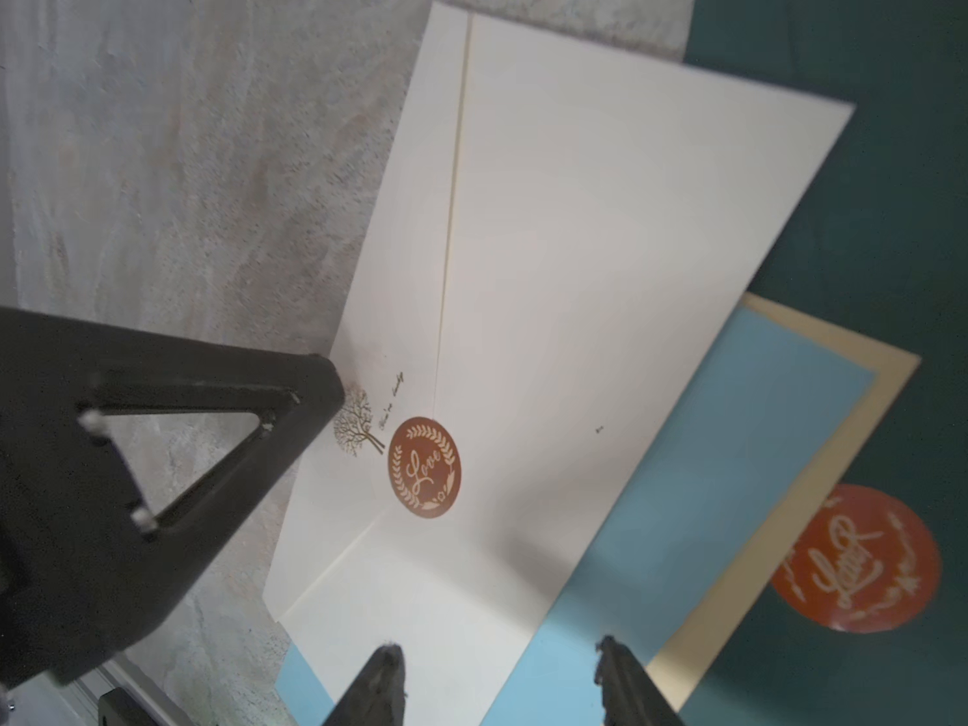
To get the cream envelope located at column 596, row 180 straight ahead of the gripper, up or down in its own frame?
Up.
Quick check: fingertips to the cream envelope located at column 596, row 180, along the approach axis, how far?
0.067 m.
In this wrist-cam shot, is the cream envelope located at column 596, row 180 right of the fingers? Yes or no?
Yes.
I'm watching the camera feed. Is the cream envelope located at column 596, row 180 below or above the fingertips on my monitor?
Above.
